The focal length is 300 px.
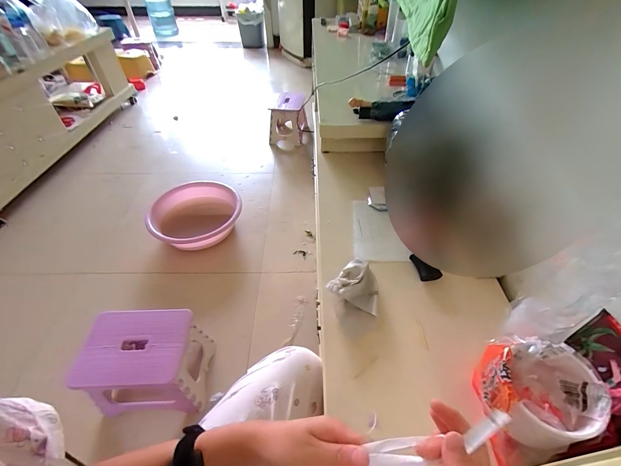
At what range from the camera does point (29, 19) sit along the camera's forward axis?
1.310m

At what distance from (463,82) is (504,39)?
18.7cm

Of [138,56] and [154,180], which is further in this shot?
[138,56]

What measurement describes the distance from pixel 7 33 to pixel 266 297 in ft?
4.610

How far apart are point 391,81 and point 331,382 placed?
3.177 feet

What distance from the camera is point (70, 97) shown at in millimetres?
1580

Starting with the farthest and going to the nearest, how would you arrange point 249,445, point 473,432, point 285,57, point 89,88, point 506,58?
point 285,57 → point 89,88 → point 506,58 → point 249,445 → point 473,432

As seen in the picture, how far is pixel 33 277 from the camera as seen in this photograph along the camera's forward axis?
100.2 centimetres

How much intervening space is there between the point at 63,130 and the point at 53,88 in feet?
2.134

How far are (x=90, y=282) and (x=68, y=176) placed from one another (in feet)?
2.161

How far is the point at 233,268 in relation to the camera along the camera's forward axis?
1.072 metres

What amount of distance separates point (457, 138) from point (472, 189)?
0.448 ft

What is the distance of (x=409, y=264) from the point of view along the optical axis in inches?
27.24

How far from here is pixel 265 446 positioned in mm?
271

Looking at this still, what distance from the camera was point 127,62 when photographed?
204.2 centimetres

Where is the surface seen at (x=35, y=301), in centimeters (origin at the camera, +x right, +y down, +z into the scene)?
(-89.0, 22.1, 97.1)

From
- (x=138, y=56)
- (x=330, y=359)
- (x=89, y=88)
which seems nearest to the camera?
(x=330, y=359)

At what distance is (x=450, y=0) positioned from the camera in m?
0.596

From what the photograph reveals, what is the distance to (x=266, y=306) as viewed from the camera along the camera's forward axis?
38.29 inches

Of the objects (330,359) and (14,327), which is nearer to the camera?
(330,359)

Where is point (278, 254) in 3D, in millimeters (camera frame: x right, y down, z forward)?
(-118, 82, 1120)

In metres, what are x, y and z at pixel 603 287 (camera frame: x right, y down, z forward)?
(0.387, 0.072, 0.396)

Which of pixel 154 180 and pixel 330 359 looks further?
pixel 154 180
